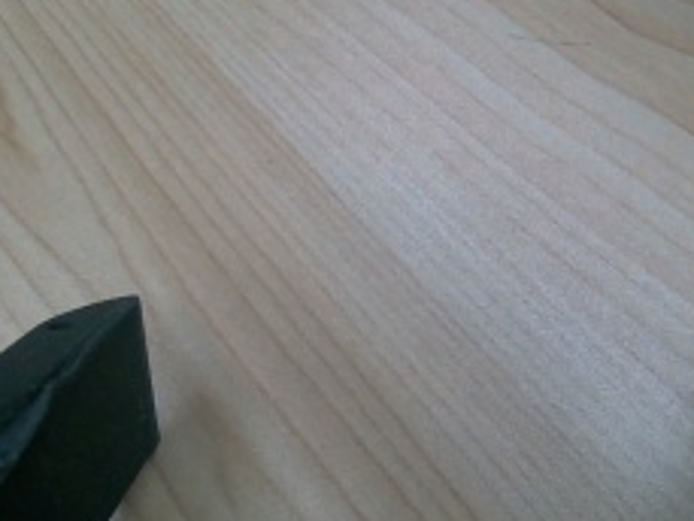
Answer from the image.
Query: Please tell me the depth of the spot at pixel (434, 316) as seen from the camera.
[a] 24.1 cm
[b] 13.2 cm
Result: b
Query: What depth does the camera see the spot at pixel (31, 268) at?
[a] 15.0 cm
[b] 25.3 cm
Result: a
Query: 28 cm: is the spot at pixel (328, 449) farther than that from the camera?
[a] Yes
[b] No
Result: b
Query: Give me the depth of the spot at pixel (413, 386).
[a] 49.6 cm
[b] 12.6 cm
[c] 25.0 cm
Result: b
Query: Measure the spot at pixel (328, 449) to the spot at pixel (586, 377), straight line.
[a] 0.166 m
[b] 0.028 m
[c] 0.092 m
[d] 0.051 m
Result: d
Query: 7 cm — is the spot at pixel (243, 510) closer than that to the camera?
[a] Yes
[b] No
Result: b
